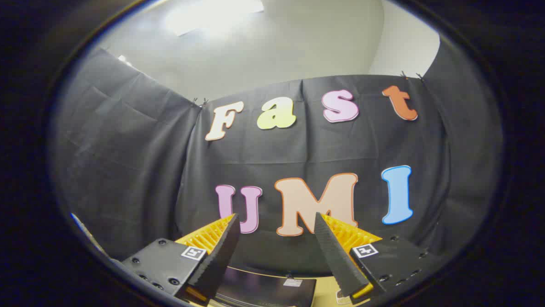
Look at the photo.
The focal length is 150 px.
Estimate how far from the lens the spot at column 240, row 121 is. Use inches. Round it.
The spot at column 240, row 121 sits about 36 inches away.

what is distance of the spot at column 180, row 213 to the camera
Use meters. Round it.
About 0.74 meters.

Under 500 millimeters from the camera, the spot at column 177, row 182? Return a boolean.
False

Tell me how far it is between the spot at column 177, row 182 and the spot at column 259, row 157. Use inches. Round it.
I'd say 24 inches.

